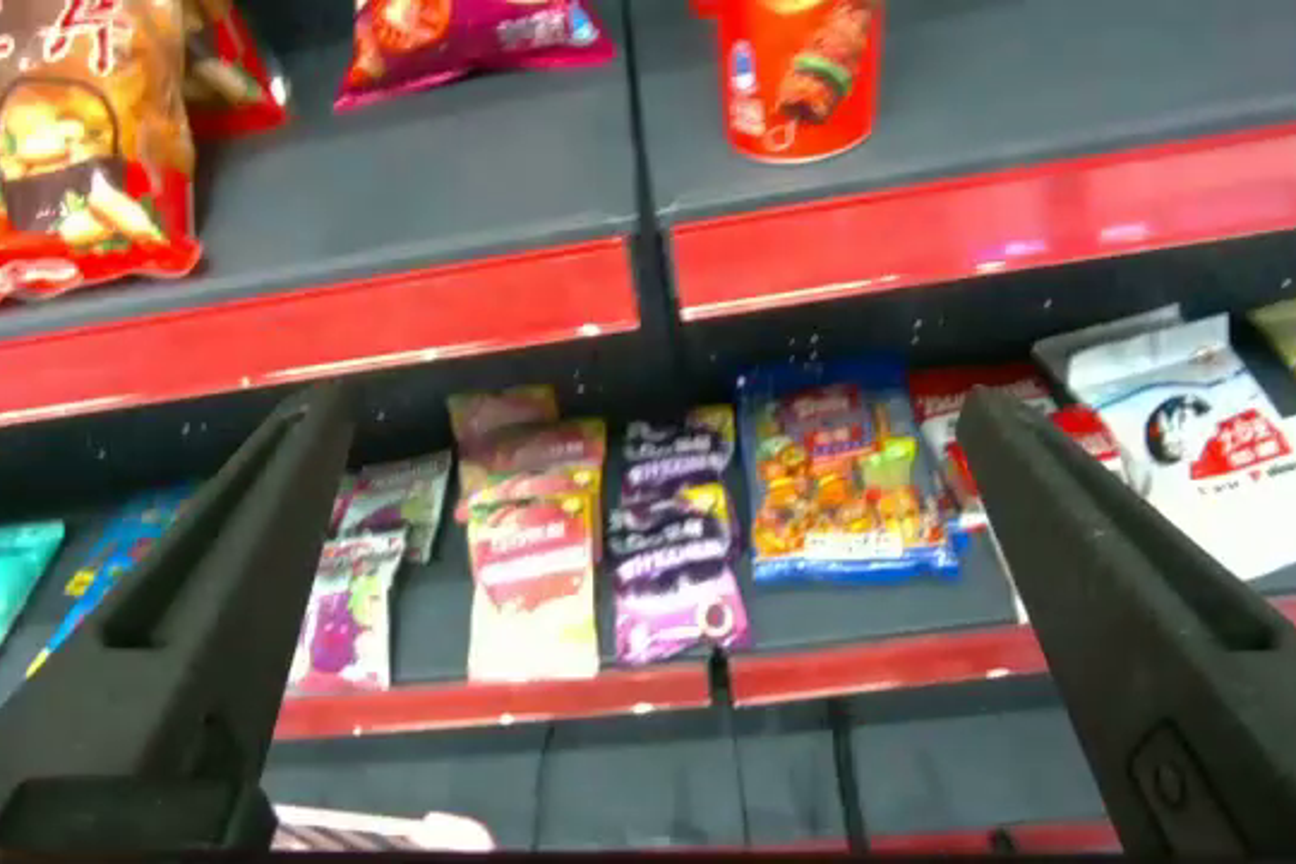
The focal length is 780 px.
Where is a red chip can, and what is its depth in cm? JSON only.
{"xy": [798, 44], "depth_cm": 30.3}
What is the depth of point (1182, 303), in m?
0.763
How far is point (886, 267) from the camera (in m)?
0.324
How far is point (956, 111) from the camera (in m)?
0.343
